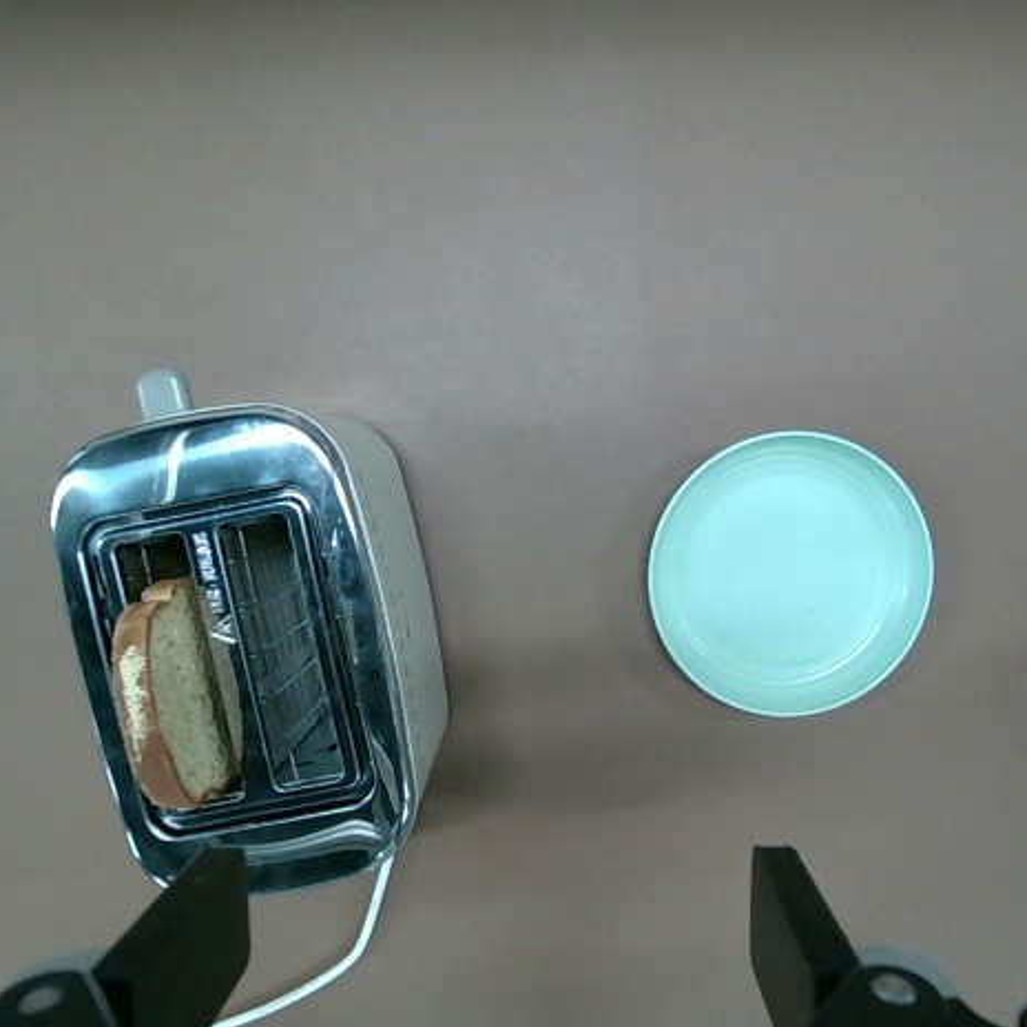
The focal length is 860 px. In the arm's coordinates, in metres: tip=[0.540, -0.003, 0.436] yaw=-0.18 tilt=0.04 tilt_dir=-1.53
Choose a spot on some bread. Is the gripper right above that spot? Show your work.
Bread: pixel (173, 676)
Spot straight below the gripper: (536, 550)
Offset right in the picture: about -0.168 m
Offset up in the picture: about -0.026 m
Picture right, in the arm's axes = (cos(yaw), sin(yaw)) = (cos(-0.18), sin(-0.18)) = (0.984, -0.179)
Picture up, in the arm's axes = (-sin(yaw), cos(yaw)) = (0.179, 0.984)
Move = offset right * picture right + offset up * picture up = -0.168 * (0.984, -0.179) + (-0.026) * (0.179, 0.984) = (-0.170, 0.004) m
New position = tip + move = (0.540, -0.003) + (-0.170, 0.004) = (0.370, 0.001) m
Distance to move = sqrt((-0.170)^2 + 0.004^2) = 0.170 m
Lined up (within 0.02 m)? 0.170 >= 0.02, so no
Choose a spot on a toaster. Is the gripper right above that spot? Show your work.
Toaster: pixel (266, 503)
Spot straight below the gripper: (536, 550)
Offset right in the picture: about -0.127 m
Offset up in the picture: about 0.051 m
Picture right, in the arm's axes = (cos(yaw), sin(yaw)) = (cos(-0.18), sin(-0.18)) = (0.984, -0.179)
Picture up, in the arm's axes = (-sin(yaw), cos(yaw)) = (0.179, 0.984)
Move = offset right * picture right + offset up * picture up = -0.127 * (0.984, -0.179) + 0.051 * (0.179, 0.984) = (-0.116, 0.073) m
New position = tip + move = (0.540, -0.003) + (-0.116, 0.073) = (0.424, 0.070) m
Distance to move = sqrt((-0.116)^2 + 0.073^2) = 0.137 m
Lined up (within 0.02 m)? 0.137 >= 0.02, so no
